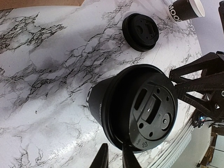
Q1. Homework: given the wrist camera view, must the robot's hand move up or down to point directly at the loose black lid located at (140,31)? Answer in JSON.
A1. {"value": "up"}

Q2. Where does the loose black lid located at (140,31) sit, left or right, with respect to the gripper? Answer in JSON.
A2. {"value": "right"}

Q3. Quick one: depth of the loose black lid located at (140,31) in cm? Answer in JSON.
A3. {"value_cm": 22.1}

